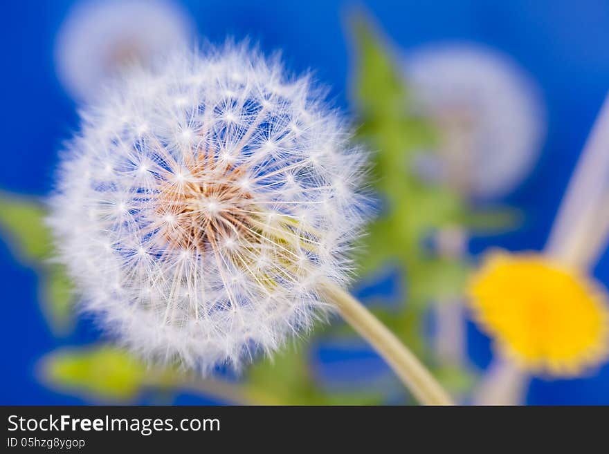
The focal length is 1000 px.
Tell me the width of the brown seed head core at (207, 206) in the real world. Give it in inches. 0.5 inches
